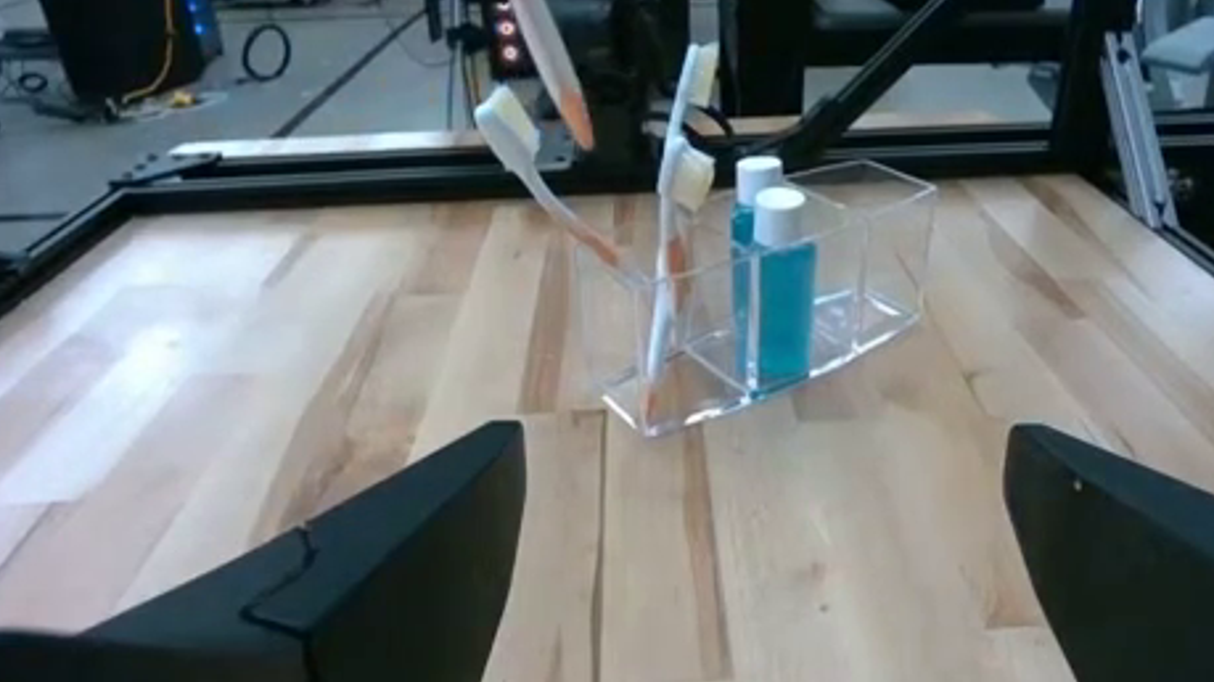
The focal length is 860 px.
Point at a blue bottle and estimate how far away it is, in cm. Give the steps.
Position in the image: (784, 284)
Opposite edges: (783, 385), (786, 189)
Apparent size = sqrt((786 - 783)^2 + (385 - 189)^2) = 196 px
Actual size ≈ 9.6 cm
Depth = focal length * actual size / apparent size = 860 * 9.6 / 196 = 42.1 cm
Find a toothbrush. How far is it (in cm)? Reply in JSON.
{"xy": [686, 165], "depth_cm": 36.8}
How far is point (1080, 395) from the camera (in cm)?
40.8
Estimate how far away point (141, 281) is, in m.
0.534
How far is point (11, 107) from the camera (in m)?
3.861
